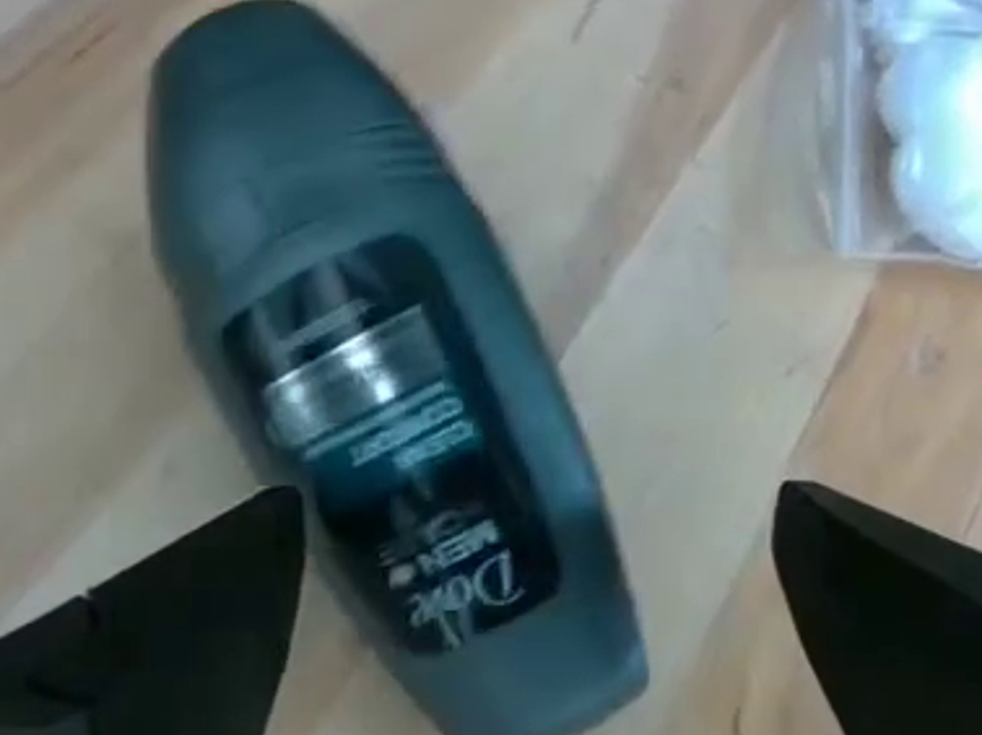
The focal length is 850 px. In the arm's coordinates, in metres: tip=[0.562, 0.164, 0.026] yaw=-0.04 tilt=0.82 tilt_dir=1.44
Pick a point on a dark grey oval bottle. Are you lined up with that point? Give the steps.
Dark grey oval bottle: pixel (385, 515)
Going straight down, the gripper lands at: (560, 529)
Gap right in the image ≈ -0.023 m
Gap up in the image ≈ -0.001 m
Image right, in the arm's axes = (cos(yaw), sin(yaw)) = (cos(-0.04), sin(-0.04)) = (0.999, -0.040)
Image up, in the arm's axes = (-sin(yaw), cos(yaw)) = (0.040, 0.999)
Move = gap right × image right + gap up × image up = -0.023 × (0.999, -0.040) + (-0.001) × (0.040, 0.999) = (-0.023, 0.000) m
Target = tip + move = (0.562, 0.164) + (-0.023, 0.000) = (0.539, 0.164) m
Length of the move = √((-0.023)² + 0.000²) = 0.023 m
Lined up (within 0.02 m)? 0.023 ≥ 0.02, so no
